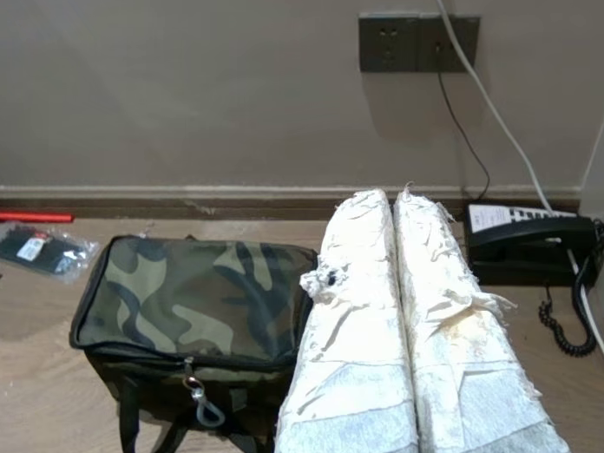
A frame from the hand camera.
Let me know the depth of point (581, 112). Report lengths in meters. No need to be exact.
0.87 m
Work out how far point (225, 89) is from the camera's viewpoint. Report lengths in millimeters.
921 mm
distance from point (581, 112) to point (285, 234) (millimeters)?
555 mm
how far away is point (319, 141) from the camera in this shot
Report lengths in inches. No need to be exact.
38 in
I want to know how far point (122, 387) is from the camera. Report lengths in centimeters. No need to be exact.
80 cm
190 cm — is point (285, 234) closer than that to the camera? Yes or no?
Yes
